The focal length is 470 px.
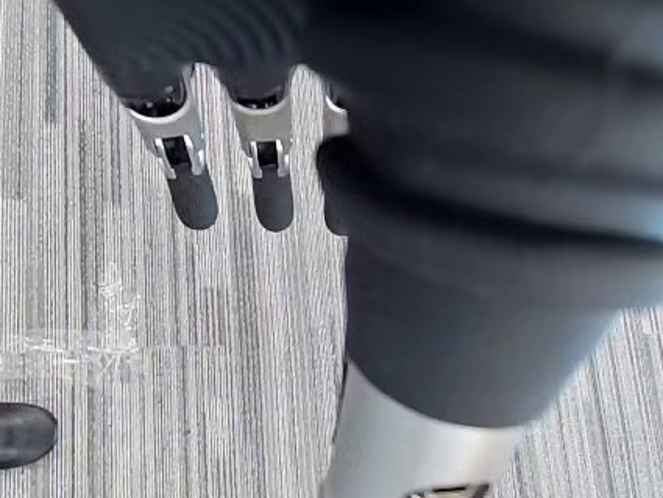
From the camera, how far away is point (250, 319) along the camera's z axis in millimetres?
638

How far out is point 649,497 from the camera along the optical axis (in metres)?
0.969

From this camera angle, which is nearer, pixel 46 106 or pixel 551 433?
pixel 46 106

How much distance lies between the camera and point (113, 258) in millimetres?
583

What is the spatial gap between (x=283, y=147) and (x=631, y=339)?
1.211 meters

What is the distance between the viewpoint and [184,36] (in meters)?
0.065

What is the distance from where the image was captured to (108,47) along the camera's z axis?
0.234 ft

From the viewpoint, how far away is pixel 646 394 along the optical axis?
42.18 inches

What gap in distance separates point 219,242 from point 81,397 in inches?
10.01

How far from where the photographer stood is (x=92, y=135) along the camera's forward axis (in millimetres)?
623

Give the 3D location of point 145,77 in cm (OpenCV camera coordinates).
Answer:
(-2.9, -2.7, 7.9)

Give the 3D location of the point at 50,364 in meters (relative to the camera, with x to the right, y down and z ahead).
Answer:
(-0.316, 0.130, 0.522)

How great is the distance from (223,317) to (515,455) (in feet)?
1.839

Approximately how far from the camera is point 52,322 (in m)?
0.535

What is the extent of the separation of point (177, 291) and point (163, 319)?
4.0 cm

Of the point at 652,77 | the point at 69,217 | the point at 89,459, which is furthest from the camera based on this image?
the point at 69,217

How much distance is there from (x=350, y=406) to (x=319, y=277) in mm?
647

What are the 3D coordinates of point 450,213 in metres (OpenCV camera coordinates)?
(0.011, -0.003, 0.046)

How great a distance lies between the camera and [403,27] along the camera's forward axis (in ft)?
0.145

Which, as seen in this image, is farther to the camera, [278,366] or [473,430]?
[278,366]

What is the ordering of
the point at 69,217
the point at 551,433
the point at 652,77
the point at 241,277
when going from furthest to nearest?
the point at 551,433
the point at 241,277
the point at 69,217
the point at 652,77

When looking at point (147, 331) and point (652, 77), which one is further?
point (147, 331)

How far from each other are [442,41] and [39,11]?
764mm
